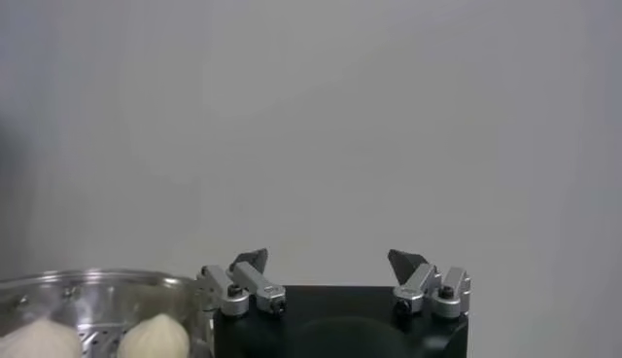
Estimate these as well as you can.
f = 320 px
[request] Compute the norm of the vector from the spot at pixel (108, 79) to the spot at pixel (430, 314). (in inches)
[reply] 40.1
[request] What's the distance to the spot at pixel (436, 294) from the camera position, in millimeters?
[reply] 155
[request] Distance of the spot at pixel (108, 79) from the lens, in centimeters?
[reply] 87.5
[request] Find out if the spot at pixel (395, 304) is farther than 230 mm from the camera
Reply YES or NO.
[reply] NO
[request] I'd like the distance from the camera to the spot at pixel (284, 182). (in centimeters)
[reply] 59.8
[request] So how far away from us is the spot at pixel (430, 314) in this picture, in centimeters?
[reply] 14.9
